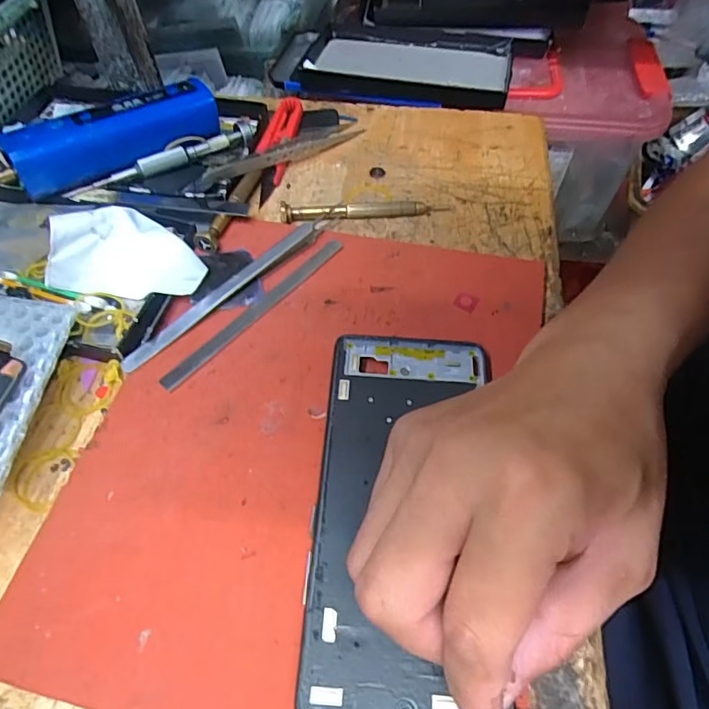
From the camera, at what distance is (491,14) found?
1.407 feet

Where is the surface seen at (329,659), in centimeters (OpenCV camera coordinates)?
(-0.9, 10.8, 17.8)

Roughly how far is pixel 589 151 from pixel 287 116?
26.5cm

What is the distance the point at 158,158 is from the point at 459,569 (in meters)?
0.297

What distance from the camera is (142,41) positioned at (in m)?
0.347

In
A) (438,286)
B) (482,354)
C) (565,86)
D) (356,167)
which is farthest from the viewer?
(565,86)

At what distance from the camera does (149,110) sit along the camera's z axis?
0.310m

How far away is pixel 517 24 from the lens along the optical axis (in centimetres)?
43.4

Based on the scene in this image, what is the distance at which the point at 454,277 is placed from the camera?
283 millimetres

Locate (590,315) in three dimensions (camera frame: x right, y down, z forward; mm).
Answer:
(99, -16, 212)

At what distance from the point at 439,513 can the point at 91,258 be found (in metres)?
0.230

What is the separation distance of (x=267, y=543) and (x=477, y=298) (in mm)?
164

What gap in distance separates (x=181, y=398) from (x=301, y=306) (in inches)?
3.09

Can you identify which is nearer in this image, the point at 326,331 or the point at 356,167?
the point at 326,331

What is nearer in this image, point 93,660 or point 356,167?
point 93,660

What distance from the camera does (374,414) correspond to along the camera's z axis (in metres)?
0.231

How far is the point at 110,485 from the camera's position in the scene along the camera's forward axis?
0.221m

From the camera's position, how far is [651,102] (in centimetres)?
43.0

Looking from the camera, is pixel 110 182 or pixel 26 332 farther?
pixel 110 182

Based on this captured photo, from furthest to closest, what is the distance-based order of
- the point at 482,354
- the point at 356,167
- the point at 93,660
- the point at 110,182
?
the point at 356,167, the point at 110,182, the point at 482,354, the point at 93,660

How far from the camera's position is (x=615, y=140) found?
42.7 cm

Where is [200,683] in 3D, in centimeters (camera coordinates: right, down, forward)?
(-5.6, 11.9, 18.2)

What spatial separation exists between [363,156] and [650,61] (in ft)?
1.014
